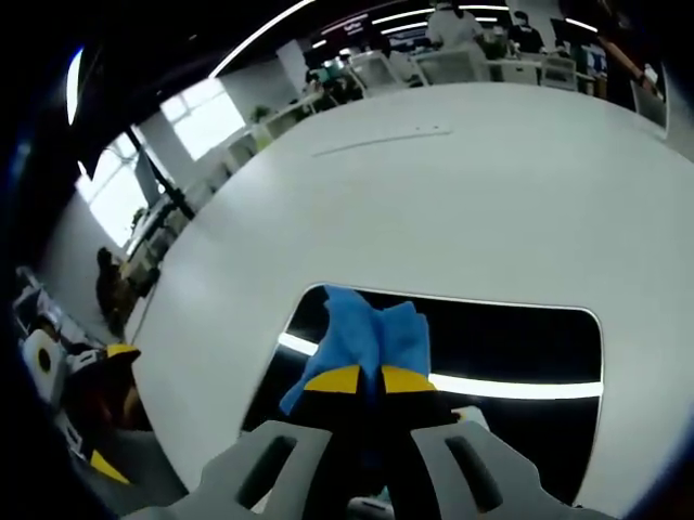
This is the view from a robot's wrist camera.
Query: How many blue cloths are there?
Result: Just one
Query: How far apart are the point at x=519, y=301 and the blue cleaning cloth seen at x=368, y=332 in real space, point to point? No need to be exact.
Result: 10 cm.
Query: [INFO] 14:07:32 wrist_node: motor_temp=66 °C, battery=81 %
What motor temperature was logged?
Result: 66 °C
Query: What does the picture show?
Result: A gripper with yellow-tipped fingers holds a blue cloth over a dark, shiny panel on a white table, with an office and people in the background.
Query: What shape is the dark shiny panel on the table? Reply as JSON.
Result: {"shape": "rounded rectangle"}
